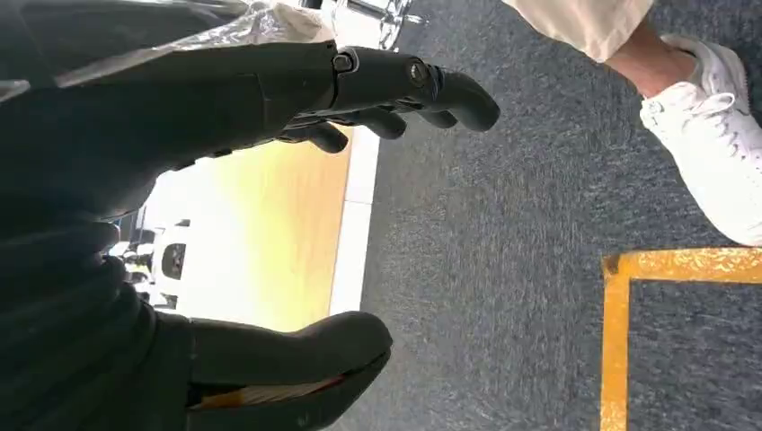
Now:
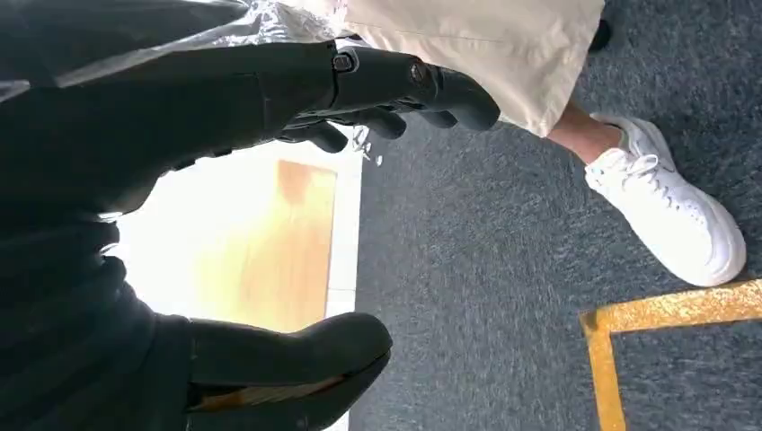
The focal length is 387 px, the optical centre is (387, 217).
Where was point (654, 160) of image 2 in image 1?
[729, 100]
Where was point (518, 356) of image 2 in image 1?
[529, 288]
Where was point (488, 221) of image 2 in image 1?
[517, 147]
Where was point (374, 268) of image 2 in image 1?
[392, 185]
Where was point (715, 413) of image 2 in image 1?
[725, 369]
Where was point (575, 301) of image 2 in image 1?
[599, 242]
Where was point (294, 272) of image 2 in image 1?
[311, 182]
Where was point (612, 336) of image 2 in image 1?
[632, 282]
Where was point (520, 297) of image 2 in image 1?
[541, 231]
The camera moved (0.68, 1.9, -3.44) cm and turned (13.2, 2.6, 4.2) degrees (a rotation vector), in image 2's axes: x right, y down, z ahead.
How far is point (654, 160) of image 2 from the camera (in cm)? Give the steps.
Same point in image 1: (729, 100)
Lens distortion: small
Corrected for the turn = (729, 100) rotated by (-13.2, -2.6, -4.2) degrees = (679, 173)
Parallax in x = 679 - 654 = 25 px
Pixels from centre = 679 - 387 = 292 px
Depth = (focal length × move right - pixels from centre × move ahead) / parallax = (387 × 0.68 - 292 × (-3.44)) / 25 = (263.16 - (-1004.48)) / 25 = 1267.64 / 25 = 50.7 cm
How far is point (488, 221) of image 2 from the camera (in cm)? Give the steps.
Same point in image 1: (517, 147)
Lens distortion: small
Corrected for the turn = (517, 147) rotated by (-13.2, -2.6, -4.2) degrees = (494, 229)
Parallax in y = 229 - 221 = 8 px, too small to triangulate
Depth by eye ≈ 95.0 cm
